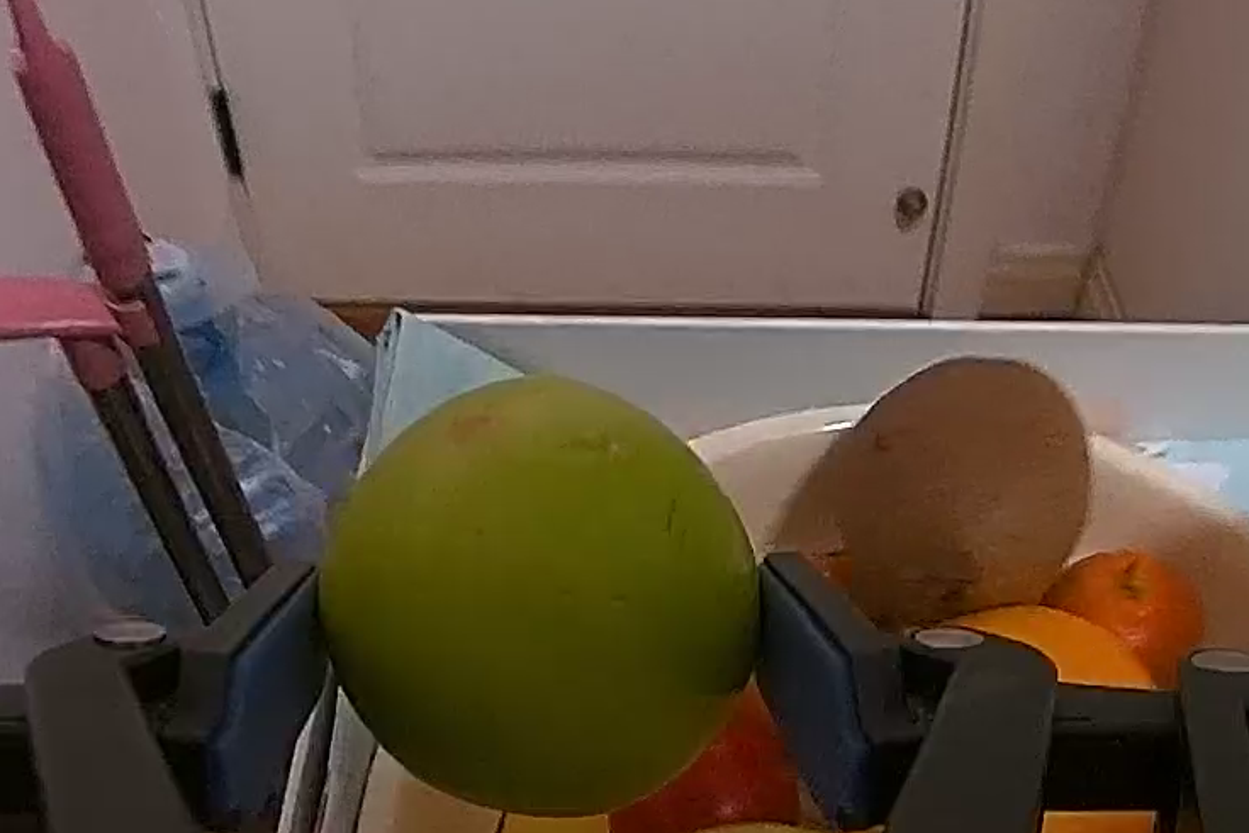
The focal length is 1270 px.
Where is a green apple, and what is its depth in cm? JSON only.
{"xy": [538, 598], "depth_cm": 12.7}
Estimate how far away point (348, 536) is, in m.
0.139
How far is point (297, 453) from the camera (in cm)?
80.8
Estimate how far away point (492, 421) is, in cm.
13.8
